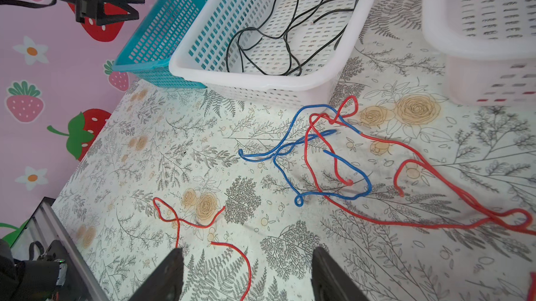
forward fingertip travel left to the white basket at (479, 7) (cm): 20.8
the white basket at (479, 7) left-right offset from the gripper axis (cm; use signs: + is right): 27.1
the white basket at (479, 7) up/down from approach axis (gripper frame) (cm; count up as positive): 11.7
